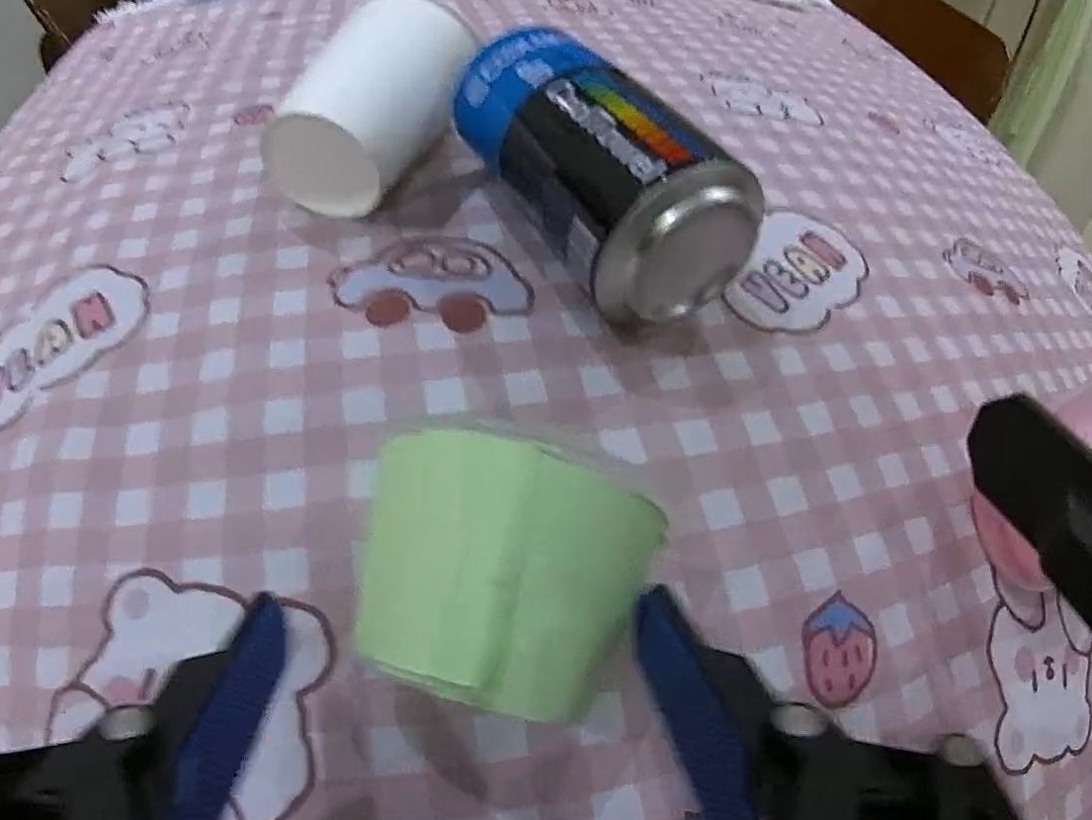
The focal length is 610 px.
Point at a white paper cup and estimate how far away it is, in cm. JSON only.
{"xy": [368, 108], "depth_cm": 18.7}
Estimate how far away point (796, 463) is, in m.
0.167
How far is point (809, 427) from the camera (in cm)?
17.4
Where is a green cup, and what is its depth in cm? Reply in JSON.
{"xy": [505, 555], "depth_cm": 9.5}
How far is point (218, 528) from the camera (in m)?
0.156
